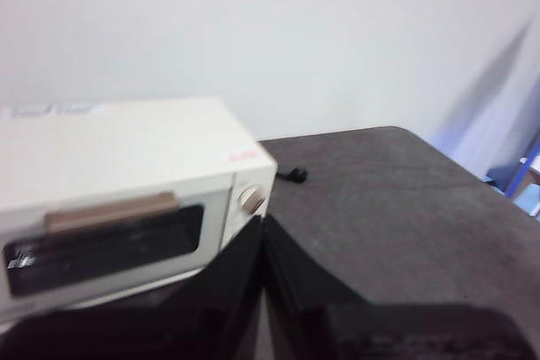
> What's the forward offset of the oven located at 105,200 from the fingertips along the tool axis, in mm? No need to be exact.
Approximately 281 millimetres
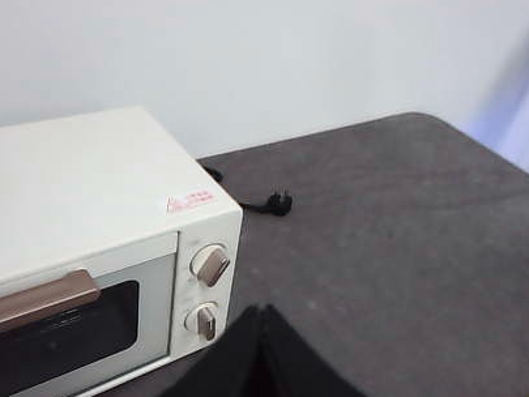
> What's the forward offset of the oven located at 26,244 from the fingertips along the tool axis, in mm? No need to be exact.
Approximately 302 millimetres
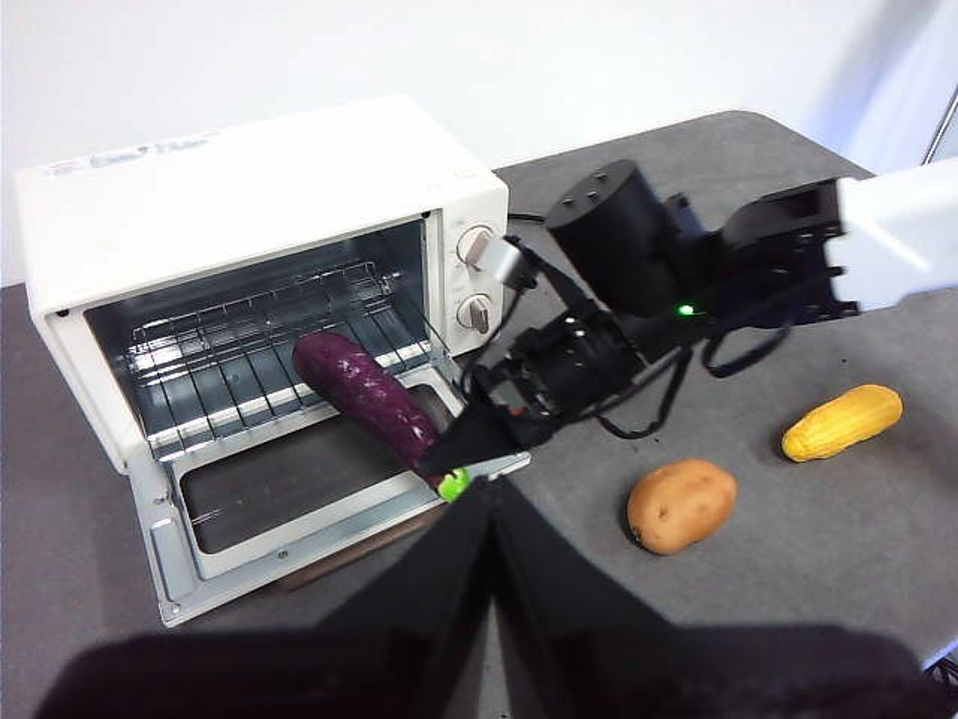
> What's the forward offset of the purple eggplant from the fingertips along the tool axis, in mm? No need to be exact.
Approximately 388 millimetres
